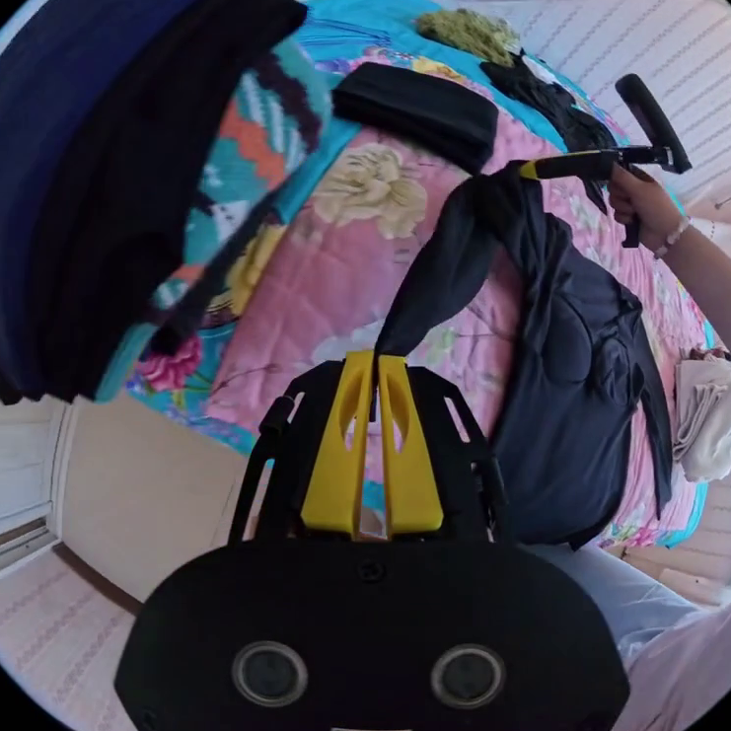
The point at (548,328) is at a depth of 37.5cm.
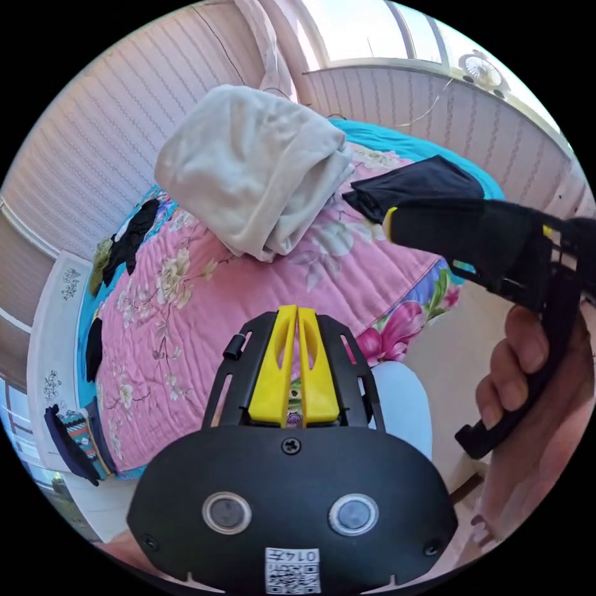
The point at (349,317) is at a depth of 28.5cm.
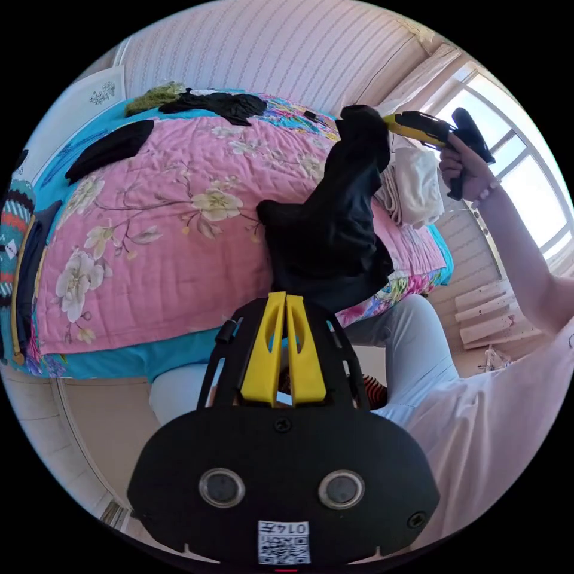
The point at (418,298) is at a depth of 53.3cm.
